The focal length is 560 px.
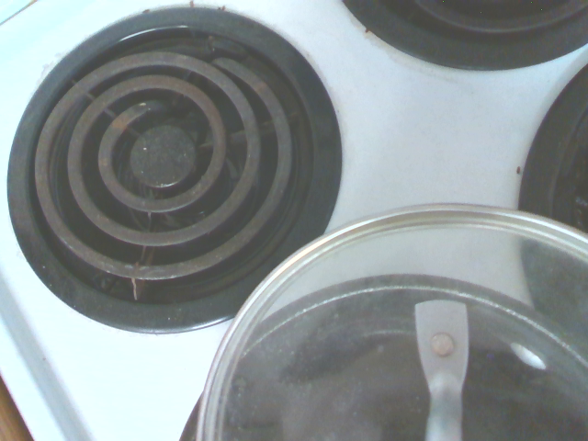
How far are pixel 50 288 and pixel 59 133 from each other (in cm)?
8.5

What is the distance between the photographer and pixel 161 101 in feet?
1.014

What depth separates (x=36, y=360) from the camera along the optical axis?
0.288 metres

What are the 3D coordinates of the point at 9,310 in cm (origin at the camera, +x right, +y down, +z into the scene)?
(-14.9, 5.0, 29.5)

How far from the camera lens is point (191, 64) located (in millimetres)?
308

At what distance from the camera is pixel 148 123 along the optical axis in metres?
0.308

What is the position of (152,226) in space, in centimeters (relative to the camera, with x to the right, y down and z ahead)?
(-7.5, 0.6, 29.4)

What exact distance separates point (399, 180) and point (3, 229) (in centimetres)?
21.6

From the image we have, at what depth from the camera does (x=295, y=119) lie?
0.990 feet

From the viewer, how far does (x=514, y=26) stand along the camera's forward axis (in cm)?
29.7

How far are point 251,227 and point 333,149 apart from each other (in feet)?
0.200

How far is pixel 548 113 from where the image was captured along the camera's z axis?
11.42 inches

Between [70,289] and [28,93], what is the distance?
0.394 feet

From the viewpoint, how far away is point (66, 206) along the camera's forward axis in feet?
0.984

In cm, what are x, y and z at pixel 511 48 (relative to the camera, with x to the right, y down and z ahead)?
(11.5, -8.9, 29.9)

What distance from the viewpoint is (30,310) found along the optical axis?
295mm

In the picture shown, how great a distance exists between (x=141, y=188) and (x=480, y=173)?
180 mm

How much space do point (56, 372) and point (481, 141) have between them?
0.250 metres
